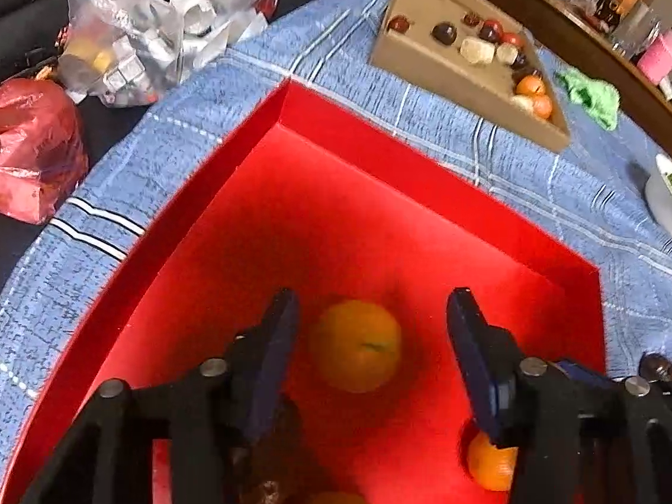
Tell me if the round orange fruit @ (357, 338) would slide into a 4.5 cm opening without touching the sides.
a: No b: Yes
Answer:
b: Yes
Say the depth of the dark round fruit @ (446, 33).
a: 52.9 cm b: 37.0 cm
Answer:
b: 37.0 cm
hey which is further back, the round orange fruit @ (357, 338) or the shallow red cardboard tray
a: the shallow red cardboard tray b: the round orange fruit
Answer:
a: the shallow red cardboard tray
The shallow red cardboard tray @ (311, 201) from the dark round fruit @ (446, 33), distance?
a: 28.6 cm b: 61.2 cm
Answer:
a: 28.6 cm
